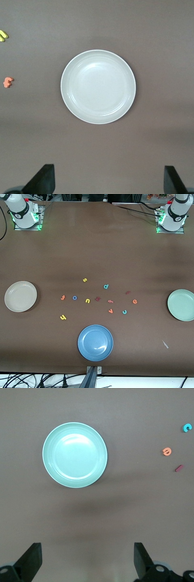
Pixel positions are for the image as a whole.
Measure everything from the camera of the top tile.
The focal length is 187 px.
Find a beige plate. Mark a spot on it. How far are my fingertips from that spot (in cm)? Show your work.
Where the fingertips would meet: pixel (110, 169), depth ~ 16.4 cm
Beige plate: pixel (98, 86), depth ~ 51.3 cm
Ahead = object depth - fingertip depth = 51.3 - 16.4 = 34.9 cm
Right of the fingertips ~ -5.7 cm
Down from the fingertips ~ -10.1 cm
Total distance = sqrt(ahead**2 + right**2 + down**2) = sqrt(34.9**2 + (-5.7)**2 + (-10.1)**2) = 36.8 cm
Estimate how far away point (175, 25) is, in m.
0.480
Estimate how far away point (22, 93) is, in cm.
52.5
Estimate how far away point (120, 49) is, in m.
0.495
